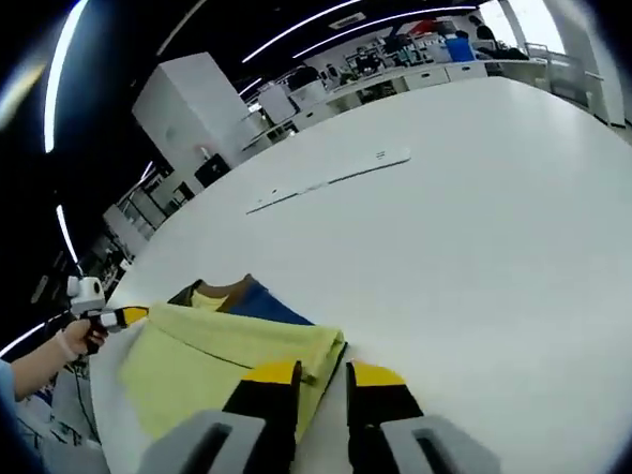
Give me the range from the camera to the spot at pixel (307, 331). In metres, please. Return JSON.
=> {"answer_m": 0.128}
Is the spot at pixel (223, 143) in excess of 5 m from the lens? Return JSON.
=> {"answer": false}
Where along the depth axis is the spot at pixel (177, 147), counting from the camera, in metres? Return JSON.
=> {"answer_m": 2.391}
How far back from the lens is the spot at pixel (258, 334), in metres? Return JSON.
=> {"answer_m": 0.149}
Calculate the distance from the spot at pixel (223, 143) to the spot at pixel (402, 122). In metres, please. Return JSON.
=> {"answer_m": 2.537}
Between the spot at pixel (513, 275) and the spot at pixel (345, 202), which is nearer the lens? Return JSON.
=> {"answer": "spot at pixel (513, 275)"}
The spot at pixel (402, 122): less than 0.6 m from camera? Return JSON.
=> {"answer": true}
